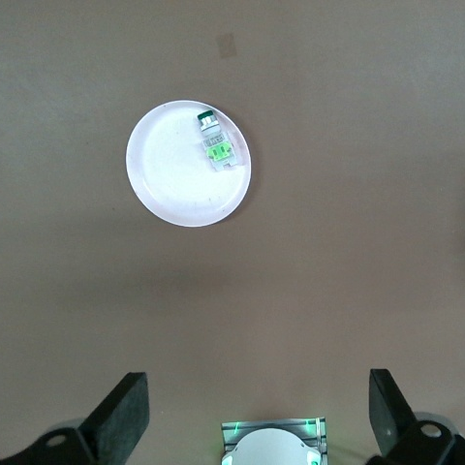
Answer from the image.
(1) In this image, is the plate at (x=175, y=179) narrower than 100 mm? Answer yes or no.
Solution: No
